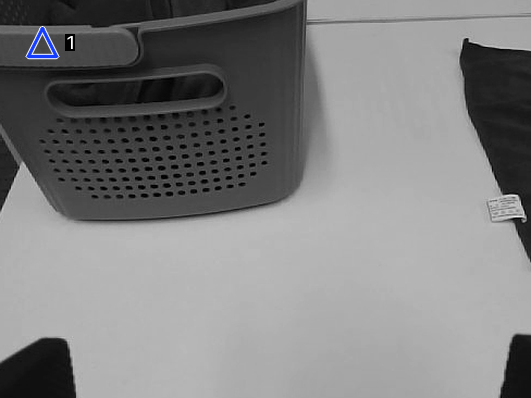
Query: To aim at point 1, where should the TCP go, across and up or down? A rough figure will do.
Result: Left 15cm; up 6cm.
